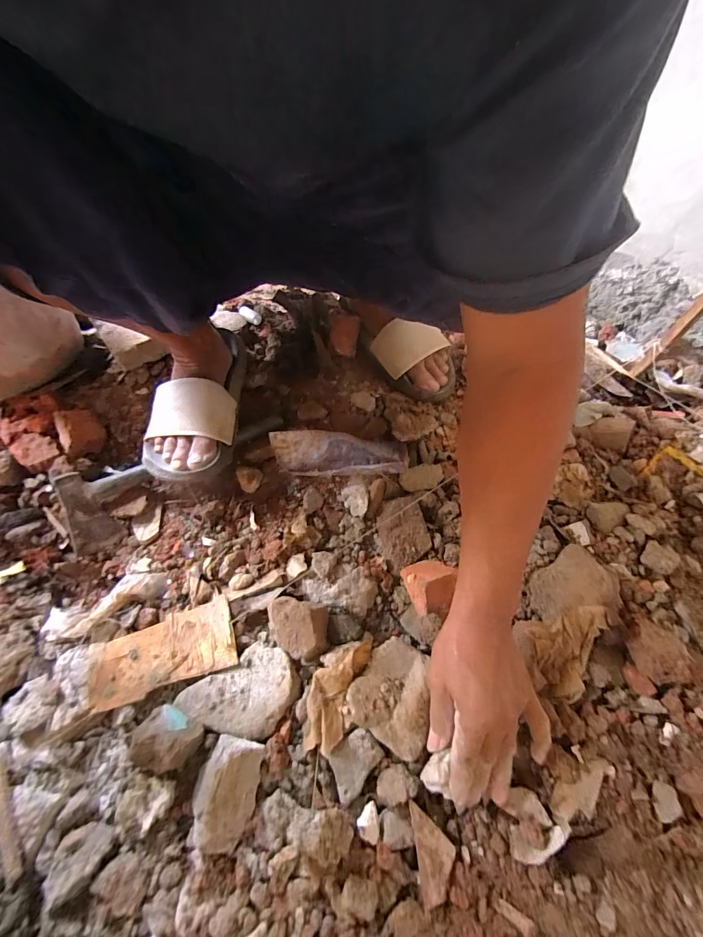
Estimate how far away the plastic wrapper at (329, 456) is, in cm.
48.2
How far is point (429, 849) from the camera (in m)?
0.293
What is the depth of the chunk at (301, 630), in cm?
38.5
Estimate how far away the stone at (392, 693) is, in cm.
35.3
